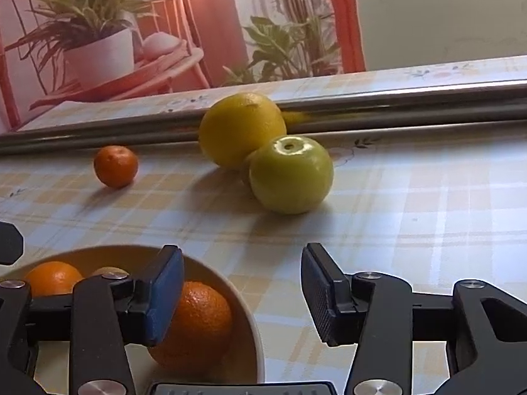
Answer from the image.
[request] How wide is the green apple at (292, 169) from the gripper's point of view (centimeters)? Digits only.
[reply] 4.8
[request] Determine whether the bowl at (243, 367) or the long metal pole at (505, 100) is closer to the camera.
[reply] bowl
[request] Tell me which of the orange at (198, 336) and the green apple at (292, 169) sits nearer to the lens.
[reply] orange
